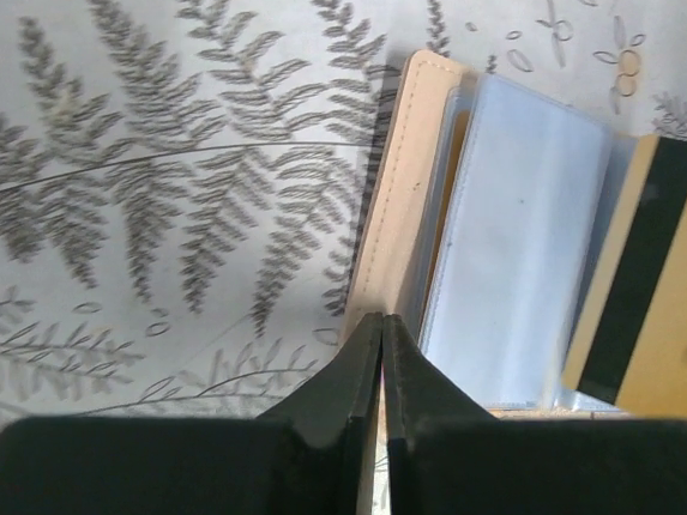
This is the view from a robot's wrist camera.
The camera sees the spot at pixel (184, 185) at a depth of 13.5cm.
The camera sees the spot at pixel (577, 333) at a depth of 16.2cm.
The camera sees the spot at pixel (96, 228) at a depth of 13.0cm.
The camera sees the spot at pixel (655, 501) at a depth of 2.8cm.
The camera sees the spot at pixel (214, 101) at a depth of 13.5cm.
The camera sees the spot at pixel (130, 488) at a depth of 3.2cm.
